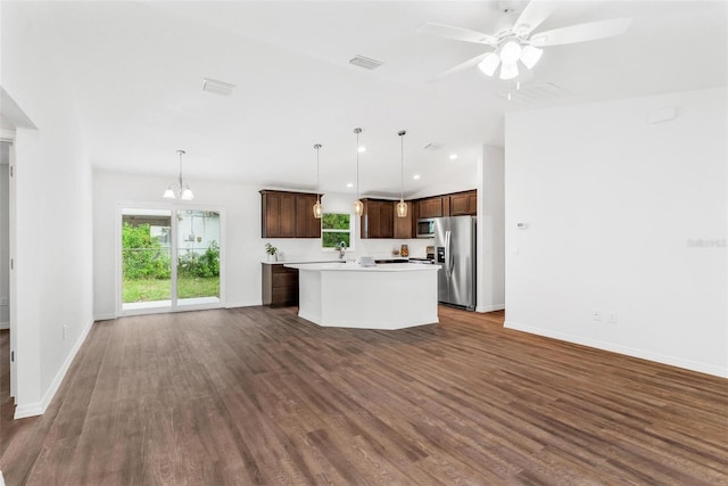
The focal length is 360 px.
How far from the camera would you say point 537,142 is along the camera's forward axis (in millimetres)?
4832

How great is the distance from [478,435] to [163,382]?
2.73 m

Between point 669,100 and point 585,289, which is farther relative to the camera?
point 585,289

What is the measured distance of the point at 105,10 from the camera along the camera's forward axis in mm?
2689

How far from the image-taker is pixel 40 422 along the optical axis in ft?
8.38

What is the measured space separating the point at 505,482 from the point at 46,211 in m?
3.75

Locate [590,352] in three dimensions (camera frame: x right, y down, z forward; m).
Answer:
(2.58, 1.24, 4.12)

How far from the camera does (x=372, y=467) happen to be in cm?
204

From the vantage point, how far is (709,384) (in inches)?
127

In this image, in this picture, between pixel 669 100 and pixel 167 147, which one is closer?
pixel 669 100

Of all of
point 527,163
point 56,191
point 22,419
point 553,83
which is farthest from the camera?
point 527,163

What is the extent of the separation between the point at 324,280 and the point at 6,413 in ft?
11.7

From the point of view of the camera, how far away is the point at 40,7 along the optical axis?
8.23ft

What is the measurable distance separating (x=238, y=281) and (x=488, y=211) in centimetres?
500

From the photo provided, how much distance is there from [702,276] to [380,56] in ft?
12.4

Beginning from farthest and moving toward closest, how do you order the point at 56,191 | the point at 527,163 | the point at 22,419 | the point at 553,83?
the point at 527,163
the point at 553,83
the point at 56,191
the point at 22,419

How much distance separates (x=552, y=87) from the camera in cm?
396

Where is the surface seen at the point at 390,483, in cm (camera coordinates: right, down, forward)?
(14, 126, 190)

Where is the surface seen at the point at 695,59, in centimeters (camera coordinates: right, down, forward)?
(290, -160, 317)

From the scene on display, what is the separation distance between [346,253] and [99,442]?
6.47 meters

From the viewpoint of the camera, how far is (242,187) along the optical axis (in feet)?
24.0

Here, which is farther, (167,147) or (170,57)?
(167,147)

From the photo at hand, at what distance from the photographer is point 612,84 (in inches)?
148
